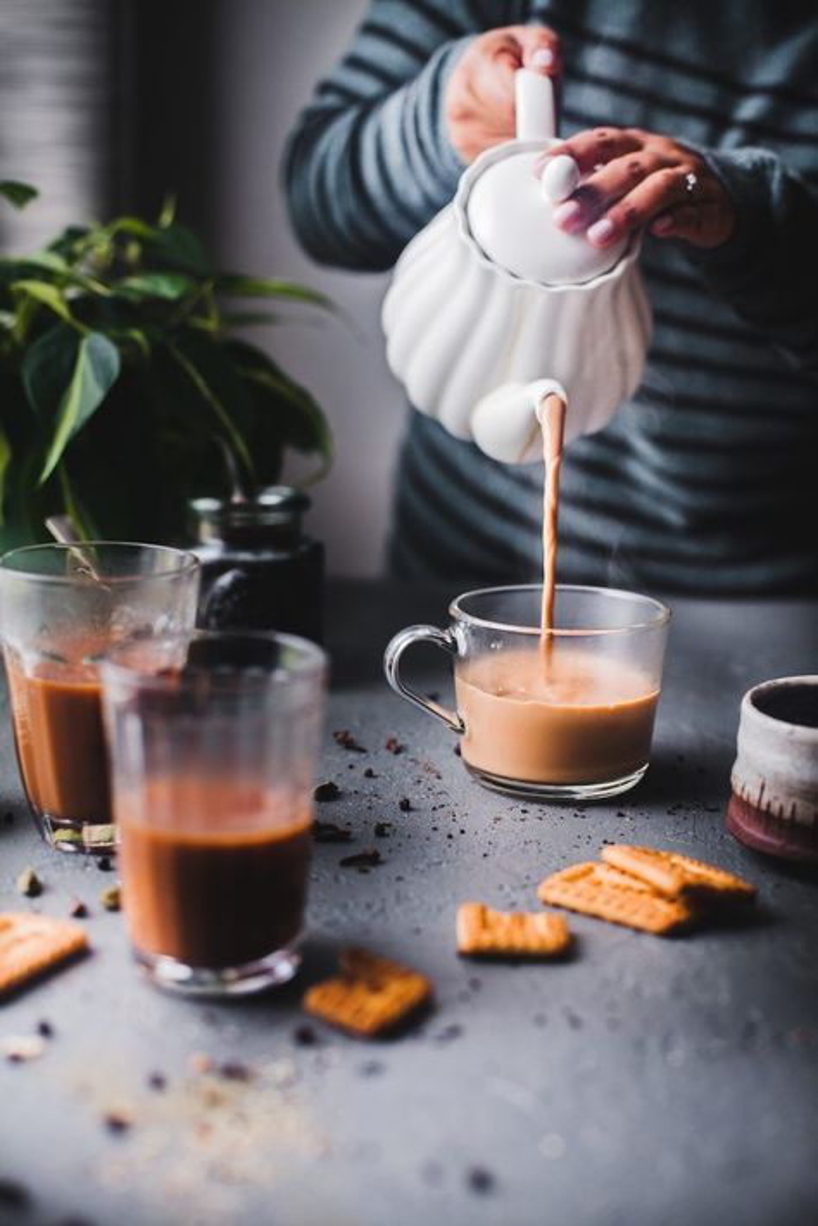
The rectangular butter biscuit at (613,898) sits 74.6 centimeters from the camera.
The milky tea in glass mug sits 84.3 centimeters from the camera.
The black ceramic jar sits 95.5 centimeters from the camera.
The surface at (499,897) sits 75.8 centimeters from the camera.
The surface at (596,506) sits 125.1 centimeters from the camera.
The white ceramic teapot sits 86.8 centimeters from the camera.
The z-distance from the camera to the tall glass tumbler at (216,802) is 68.1 centimeters.
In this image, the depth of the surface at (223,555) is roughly 95.7 centimeters.
